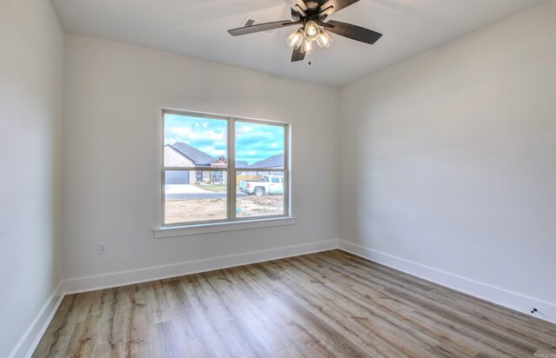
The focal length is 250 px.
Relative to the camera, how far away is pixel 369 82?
3875 mm

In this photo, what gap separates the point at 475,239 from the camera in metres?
2.70

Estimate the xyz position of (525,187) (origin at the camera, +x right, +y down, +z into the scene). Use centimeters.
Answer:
(231, 8, 237)

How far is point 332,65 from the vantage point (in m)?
3.52

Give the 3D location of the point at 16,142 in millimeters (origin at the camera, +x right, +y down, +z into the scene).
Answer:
(-1716, -242, 1660)

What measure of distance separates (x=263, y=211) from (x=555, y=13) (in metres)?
3.68

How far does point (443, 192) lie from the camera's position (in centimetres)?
298

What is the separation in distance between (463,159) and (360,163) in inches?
57.0

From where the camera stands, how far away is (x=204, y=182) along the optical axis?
3477 millimetres

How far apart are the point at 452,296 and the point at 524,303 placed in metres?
0.56

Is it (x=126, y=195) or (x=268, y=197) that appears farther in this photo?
(x=268, y=197)

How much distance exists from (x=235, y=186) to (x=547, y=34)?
11.8 feet

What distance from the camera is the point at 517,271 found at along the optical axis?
2412 millimetres

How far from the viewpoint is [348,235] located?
4.27m

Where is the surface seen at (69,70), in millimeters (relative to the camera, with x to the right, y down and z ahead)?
(-2214, -1151, 2695)

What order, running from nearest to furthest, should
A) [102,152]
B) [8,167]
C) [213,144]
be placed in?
1. [8,167]
2. [102,152]
3. [213,144]

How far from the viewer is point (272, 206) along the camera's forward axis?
4.01 metres

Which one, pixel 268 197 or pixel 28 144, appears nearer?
pixel 28 144

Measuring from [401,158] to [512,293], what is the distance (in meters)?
1.80

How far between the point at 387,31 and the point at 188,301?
137 inches

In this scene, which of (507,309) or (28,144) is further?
(507,309)

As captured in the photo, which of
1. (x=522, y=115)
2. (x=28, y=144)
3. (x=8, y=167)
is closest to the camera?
(x=8, y=167)

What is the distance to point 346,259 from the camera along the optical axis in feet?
12.7
